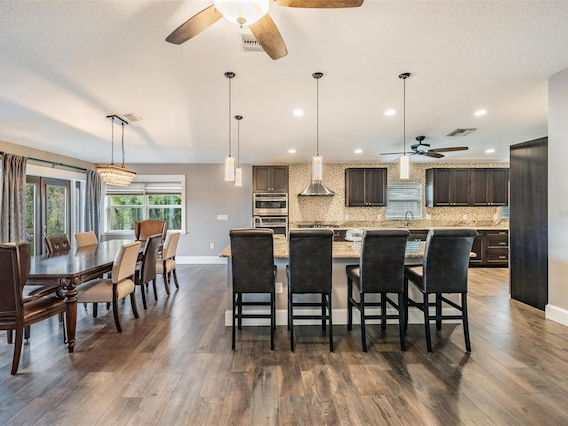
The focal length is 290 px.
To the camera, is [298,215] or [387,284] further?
[298,215]

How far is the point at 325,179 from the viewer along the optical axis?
23.6 feet

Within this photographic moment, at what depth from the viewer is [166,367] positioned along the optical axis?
2314 millimetres

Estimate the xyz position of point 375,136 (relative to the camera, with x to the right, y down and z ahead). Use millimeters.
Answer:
(1476, -1242, 4837)

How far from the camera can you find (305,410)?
183cm

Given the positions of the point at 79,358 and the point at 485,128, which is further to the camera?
the point at 485,128

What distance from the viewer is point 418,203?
722cm

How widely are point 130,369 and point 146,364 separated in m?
0.12

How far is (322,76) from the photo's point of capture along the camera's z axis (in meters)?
2.72

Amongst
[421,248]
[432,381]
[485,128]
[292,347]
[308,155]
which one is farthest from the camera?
[308,155]

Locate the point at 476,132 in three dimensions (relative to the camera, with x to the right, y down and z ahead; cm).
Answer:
(300, -126, 471)

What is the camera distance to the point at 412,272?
9.45 feet

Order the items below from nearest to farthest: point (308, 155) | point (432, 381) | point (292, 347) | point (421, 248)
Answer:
1. point (432, 381)
2. point (292, 347)
3. point (421, 248)
4. point (308, 155)

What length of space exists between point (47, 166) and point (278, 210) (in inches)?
180

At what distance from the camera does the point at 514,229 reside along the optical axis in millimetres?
4048

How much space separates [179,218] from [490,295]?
6273 millimetres

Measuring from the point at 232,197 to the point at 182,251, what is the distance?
1.75 metres

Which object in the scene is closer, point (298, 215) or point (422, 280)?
point (422, 280)

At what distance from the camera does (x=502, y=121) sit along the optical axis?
13.8ft

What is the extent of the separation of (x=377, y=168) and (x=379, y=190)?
0.52 m

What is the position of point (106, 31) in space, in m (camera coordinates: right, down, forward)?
(-1.23, -1.26, 2.00)

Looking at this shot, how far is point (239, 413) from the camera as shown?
180cm

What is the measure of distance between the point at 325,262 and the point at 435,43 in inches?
75.4
